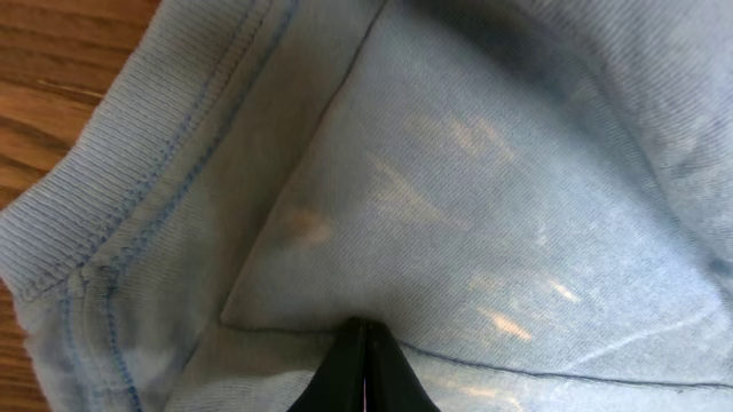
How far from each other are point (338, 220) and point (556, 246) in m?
0.055

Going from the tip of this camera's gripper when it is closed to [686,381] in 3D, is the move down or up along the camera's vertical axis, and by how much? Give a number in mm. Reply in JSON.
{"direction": "down", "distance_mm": 18}

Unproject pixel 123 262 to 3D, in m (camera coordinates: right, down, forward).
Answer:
(-0.058, 0.013, 0.088)

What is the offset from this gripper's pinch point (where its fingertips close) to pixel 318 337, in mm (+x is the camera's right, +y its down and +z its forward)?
(-12, 1, 4)

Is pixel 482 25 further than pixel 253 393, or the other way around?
pixel 253 393

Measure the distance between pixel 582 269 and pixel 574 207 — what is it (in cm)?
1.7

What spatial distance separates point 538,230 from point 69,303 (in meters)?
0.115

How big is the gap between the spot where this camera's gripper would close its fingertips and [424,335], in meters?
0.016

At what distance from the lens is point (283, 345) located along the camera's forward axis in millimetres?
99

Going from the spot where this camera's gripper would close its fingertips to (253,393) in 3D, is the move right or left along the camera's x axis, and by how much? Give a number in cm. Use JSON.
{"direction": "left", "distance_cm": 3.0}

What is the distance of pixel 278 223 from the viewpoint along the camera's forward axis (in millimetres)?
90

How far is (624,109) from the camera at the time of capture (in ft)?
0.281

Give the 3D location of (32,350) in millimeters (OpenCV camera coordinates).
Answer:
(-84, 36, 92)

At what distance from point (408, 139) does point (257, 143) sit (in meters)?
0.035

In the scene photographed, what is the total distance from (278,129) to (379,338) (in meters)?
0.051

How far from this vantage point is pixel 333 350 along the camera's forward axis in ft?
0.246

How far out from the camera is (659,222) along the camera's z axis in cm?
9.4

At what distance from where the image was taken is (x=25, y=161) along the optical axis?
3.20 inches

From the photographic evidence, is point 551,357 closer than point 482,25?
No

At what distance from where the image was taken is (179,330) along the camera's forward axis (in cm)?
9.6

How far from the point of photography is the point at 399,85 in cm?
8.3

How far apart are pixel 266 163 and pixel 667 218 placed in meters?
0.101

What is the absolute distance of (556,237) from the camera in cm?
9.3

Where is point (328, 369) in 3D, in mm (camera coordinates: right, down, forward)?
(-7, 29, 67)
